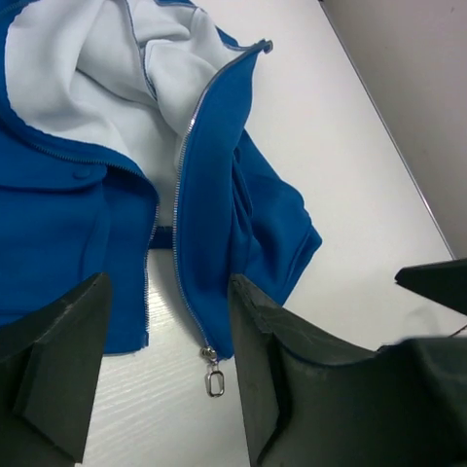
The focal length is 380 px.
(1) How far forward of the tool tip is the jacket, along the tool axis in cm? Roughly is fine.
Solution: Estimated 19 centimetres.
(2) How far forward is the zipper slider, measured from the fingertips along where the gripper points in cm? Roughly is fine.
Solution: 6 centimetres forward.
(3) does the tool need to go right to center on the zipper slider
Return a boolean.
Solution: true
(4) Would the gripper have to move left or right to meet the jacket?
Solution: I'd say left.
